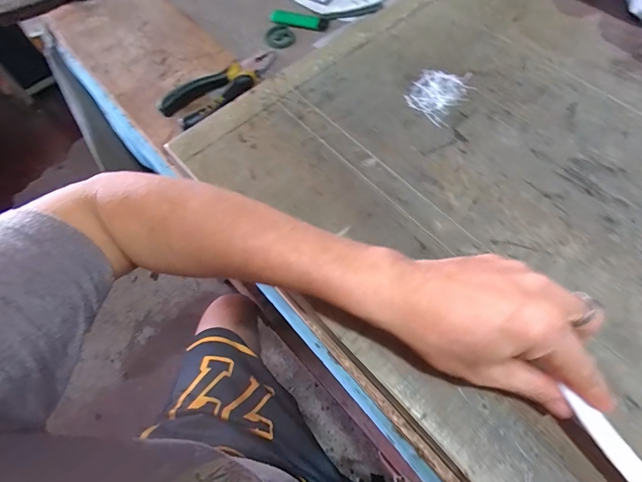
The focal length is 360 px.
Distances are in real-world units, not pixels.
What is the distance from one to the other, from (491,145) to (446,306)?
0.22 metres

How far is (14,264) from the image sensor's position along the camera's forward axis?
0.22 metres

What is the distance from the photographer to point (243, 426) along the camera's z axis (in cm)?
51.9

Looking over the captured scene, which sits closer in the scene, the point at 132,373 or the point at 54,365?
the point at 54,365

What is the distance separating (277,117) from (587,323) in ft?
1.07

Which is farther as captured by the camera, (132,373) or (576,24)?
(132,373)

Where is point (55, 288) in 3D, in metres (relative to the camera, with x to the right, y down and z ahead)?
(-0.162, 0.029, 0.223)

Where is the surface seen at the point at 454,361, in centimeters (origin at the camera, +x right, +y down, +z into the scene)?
(8.0, 7.2, 21.7)

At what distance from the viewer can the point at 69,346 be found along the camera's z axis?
0.24 metres

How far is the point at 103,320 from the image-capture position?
1.13 m

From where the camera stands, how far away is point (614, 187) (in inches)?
13.12

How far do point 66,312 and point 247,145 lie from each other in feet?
0.74

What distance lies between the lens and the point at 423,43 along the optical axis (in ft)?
1.41

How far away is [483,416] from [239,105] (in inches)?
14.80

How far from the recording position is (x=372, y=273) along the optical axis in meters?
0.23

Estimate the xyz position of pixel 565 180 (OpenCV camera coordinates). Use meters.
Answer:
(0.228, -0.057, 0.340)

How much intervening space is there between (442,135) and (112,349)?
117.7 centimetres

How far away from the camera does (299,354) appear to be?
2.160ft

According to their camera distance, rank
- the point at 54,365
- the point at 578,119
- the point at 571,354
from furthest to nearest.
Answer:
the point at 578,119 → the point at 54,365 → the point at 571,354

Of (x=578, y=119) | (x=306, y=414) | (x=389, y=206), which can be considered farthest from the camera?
(x=306, y=414)

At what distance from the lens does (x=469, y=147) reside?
366mm

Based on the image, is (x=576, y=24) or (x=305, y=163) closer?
(x=305, y=163)

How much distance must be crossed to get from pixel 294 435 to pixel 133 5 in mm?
679
